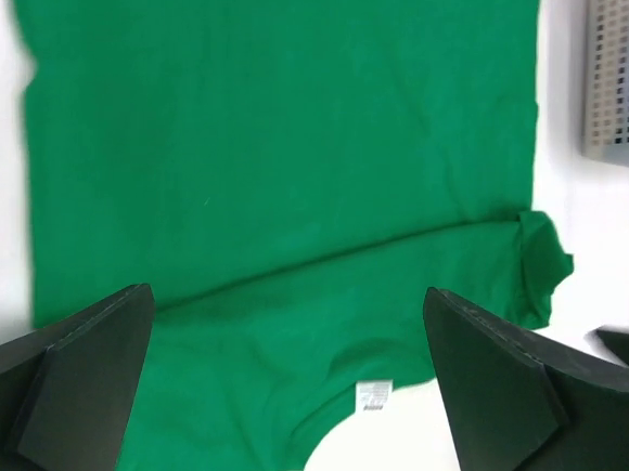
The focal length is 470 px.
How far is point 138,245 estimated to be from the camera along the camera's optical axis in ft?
0.969

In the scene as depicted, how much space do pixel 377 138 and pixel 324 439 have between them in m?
0.255

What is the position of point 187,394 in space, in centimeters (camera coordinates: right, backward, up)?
(-8.8, -32.0, -11.0)

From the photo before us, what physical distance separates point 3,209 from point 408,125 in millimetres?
310

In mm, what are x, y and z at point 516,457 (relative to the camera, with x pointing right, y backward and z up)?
(38, -89, -42)

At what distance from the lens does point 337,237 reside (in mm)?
379

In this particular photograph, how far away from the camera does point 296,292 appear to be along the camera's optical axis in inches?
14.25

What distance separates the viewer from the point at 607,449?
0.064 m

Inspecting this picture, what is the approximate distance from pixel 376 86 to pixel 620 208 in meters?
0.426

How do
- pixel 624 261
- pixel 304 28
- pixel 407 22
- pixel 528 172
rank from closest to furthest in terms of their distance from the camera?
1. pixel 304 28
2. pixel 407 22
3. pixel 528 172
4. pixel 624 261

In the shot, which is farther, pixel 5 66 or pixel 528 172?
pixel 528 172

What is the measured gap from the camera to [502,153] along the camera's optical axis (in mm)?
478

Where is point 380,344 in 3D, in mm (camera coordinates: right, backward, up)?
(57, -412, -96)

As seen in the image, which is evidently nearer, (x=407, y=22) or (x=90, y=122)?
(x=90, y=122)

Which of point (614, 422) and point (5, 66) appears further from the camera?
point (5, 66)

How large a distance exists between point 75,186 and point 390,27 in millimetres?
276

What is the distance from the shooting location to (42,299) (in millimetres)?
268

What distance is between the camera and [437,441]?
465 millimetres

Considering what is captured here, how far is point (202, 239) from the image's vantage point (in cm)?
31.9

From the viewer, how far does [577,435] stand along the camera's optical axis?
0.070 meters

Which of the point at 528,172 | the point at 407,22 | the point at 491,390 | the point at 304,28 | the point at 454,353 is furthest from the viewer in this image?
the point at 528,172

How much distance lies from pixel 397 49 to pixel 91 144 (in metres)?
0.257
